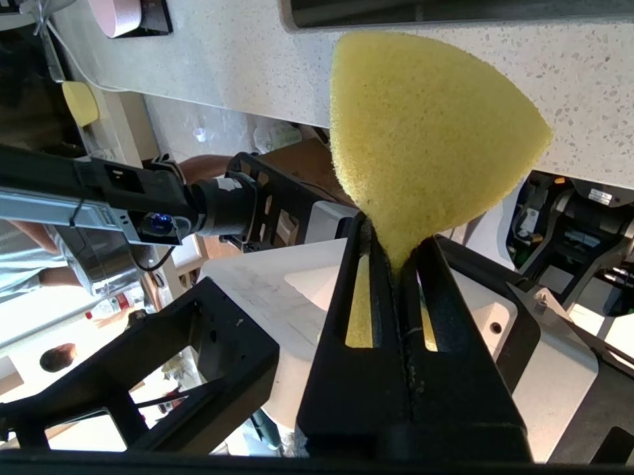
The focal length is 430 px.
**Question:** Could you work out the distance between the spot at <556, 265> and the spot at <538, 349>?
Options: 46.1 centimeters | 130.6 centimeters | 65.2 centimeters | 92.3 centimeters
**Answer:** 65.2 centimeters

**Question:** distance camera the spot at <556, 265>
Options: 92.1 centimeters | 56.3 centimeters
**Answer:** 92.1 centimeters

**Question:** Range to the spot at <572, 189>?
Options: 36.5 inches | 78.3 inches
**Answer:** 36.5 inches

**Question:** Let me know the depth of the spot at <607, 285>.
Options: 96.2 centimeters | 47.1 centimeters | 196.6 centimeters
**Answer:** 96.2 centimeters

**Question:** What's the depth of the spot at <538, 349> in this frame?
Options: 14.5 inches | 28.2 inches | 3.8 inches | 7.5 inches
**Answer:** 14.5 inches

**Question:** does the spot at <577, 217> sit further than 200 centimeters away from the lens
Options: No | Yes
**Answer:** No

